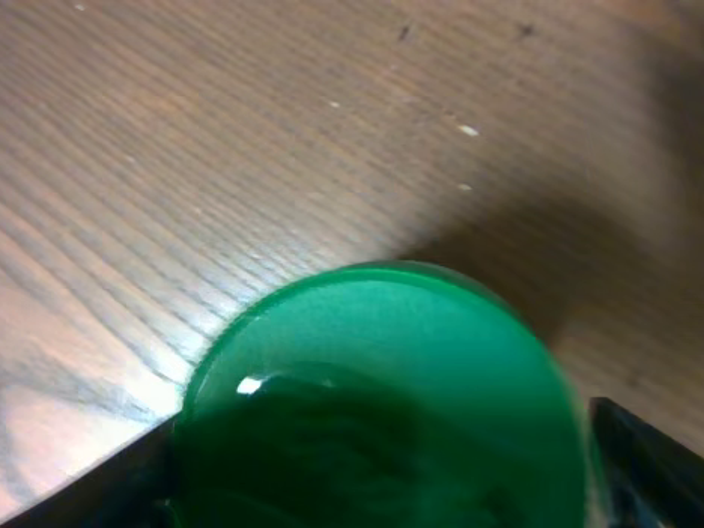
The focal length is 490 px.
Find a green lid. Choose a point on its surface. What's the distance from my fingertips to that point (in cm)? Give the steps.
Where the fingertips would meet: pixel (385, 448), depth: about 9.5 cm
Green lid: pixel (379, 421), depth: about 7.0 cm
Ahead = object depth - fingertip depth = 7.0 - 9.5 = -2.5 cm
Right of the fingertips: about -0.1 cm
Down from the fingertips: about -1.3 cm
Straight-line distance = sqrt(ahead^2 + right^2 + down^2) = sqrt((-2.5)^2 + (-0.1)^2 + (-1.3)^2) = 2.8 cm
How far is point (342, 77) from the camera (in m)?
0.16
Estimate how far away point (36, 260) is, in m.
0.17
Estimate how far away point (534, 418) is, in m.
0.07
